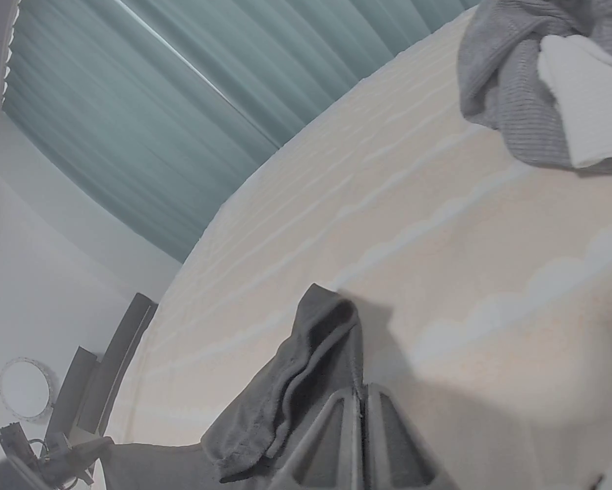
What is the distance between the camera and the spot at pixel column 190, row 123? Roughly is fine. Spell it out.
one hundred forty-four centimetres

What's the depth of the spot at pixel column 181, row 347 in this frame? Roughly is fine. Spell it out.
thirty-nine centimetres

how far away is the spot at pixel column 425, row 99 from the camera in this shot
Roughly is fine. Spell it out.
twenty-seven centimetres

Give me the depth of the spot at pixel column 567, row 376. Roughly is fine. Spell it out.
five centimetres

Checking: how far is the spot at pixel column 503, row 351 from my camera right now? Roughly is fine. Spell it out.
seven centimetres

